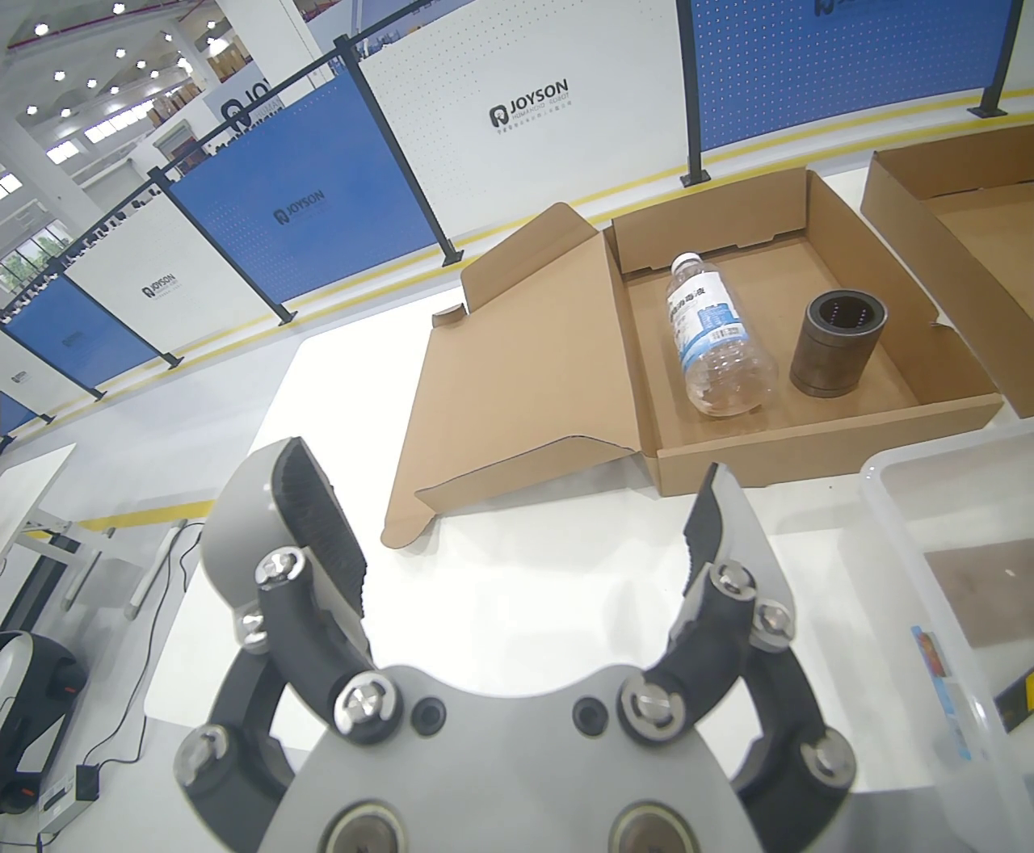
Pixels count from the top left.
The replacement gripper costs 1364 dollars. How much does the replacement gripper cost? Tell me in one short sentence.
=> The replacement gripper costs 1364 dollars.
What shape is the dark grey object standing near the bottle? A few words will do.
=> A hollow cylinder
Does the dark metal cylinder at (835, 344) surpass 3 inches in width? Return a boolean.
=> False
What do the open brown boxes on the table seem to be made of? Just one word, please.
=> Cardboard
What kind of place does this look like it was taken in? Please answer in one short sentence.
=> It looks like a large, bright indoor industrial hall or workshop.
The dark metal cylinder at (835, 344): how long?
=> 3.3 inches.
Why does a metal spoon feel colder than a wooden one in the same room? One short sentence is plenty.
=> Metal conducts heat away from your hand faster than wood does.
